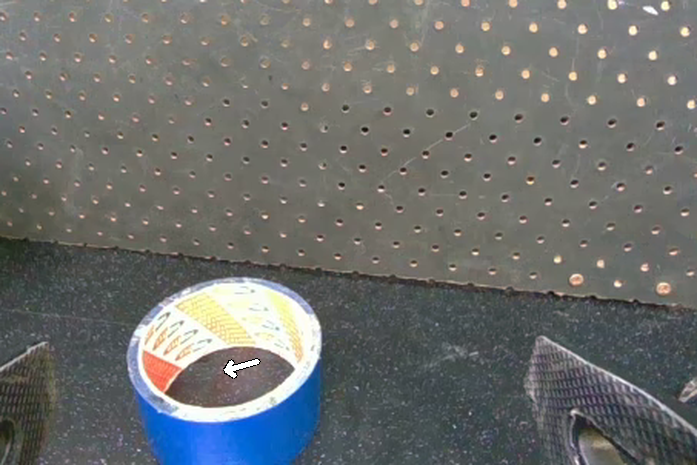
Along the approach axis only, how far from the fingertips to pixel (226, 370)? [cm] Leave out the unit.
12.9
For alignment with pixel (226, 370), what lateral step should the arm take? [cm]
4.0 to the left
